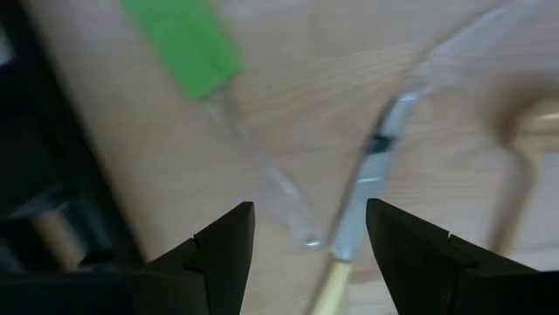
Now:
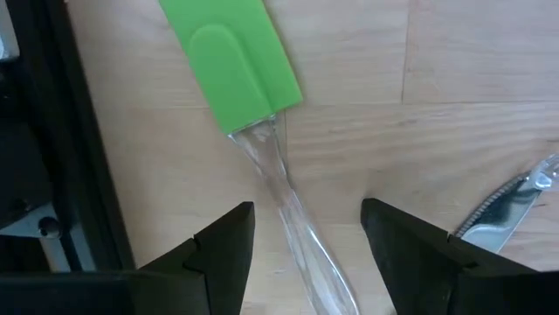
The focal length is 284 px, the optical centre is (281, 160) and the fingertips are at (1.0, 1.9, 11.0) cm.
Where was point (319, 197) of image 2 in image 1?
[267, 137]
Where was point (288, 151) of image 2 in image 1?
[238, 105]
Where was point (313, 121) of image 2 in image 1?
[251, 80]
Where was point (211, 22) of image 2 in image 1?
[166, 17]
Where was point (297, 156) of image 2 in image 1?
[245, 108]
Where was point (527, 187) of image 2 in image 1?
[400, 103]
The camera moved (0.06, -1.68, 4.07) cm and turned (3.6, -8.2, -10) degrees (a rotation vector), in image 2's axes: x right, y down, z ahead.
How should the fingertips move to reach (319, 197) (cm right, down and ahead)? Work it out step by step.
In image 1: (267, 137)
Lens distortion: small
With the camera's turn undone = (267, 137) rotated by (-3.6, 8.2, 10) degrees = (310, 156)
Disparity in y = 156 − 197 = -41 px
Pixels from centre = 156 − 160 = -4 px
Depth = (focal length × move down − pixels from centre × move ahead) / disparity = (284 × (-1.68) − (-4) × 4.07) / (-41) = (-477.12 − (-16.28)) / (-41) = -460.84 / (-41) = 11.2 cm
Right of the camera = (x − centre x) × depth / focal length = (319 − 281) × 11.2 / 284 = 1.5 cm
Down from the camera = (y − centre y) × depth / focal length = (197 − 160) × 11.2 / 284 = 1.5 cm
From the fingertips = (right, down, depth) − fingertips = (1.5, 1.5, 11.2) − (1.0, 1.9, 11.0) = (0.5, -0.4, 0.2) cm
Would closing now pinch that exact spot? yes
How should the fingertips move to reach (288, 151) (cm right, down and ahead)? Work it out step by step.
In image 1: (238, 105)
Lens distortion: small
With the camera's turn undone = (238, 105) rotated by (-3.6, 8.2, 10) degrees = (287, 121)
Disparity in y = 121 − 151 = -30 px
Pixels from centre = 121 − 160 = -39 px
Depth = (focal length × move down − pixels from centre × move ahead) / disparity = (284 × (-1.68) − (-39) × 4.07) / (-30) = (-477.12 − (-158.73)) / (-30) = -318.39 / (-30) = 10.6 cm
Right of the camera = (x − centre x) × depth / focal length = (288 − 281) × 10.6 / 284 = 0.3 cm
Down from the camera = (y − centre y) × depth / focal length = (151 − 160) × 10.6 / 284 = -0.3 cm
From the fingertips = (right, down, depth) − fingertips = (0.3, -0.3, 10.6) − (1.0, 1.9, 11.0) = (-0.7, -2.2, -0.4) cm
Would closing now pinch that exact spot? no
